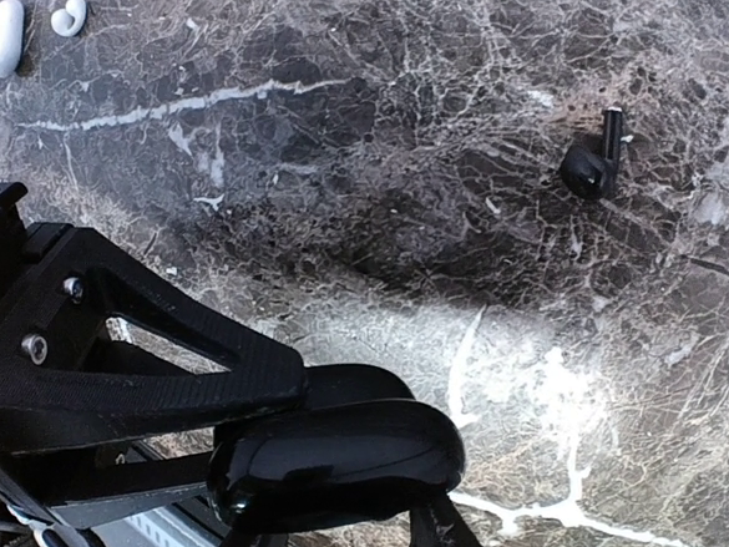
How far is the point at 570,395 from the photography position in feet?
0.461

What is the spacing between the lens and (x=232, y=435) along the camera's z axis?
7.7 cm

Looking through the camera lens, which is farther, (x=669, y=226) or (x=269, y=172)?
(x=269, y=172)

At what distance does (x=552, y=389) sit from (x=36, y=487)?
16.9cm

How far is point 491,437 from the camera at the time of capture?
156 mm

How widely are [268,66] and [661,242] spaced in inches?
6.28

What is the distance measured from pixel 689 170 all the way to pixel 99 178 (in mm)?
279

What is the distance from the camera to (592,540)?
147mm

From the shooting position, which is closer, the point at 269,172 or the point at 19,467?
the point at 19,467

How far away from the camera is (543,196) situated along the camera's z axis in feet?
0.429

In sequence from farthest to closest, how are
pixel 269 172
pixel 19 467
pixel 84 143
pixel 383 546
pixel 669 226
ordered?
1. pixel 84 143
2. pixel 383 546
3. pixel 269 172
4. pixel 669 226
5. pixel 19 467

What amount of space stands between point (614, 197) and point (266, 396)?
12.0 cm

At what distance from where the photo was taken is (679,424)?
0.125 meters

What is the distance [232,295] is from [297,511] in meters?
0.131

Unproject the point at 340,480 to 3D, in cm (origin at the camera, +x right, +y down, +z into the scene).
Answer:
(-0.4, 3.8, 7.2)

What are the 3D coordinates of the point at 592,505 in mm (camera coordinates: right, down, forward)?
(97, 96, 144)

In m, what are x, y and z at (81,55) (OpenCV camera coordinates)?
(-0.172, -0.135, 0.199)

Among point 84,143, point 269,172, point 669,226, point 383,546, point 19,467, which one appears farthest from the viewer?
point 84,143

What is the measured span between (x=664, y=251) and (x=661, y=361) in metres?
0.039

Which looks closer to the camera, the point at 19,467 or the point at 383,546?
the point at 19,467

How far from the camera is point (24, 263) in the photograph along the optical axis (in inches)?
3.54

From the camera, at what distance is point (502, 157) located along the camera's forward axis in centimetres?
13.3

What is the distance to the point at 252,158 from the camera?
0.169 meters
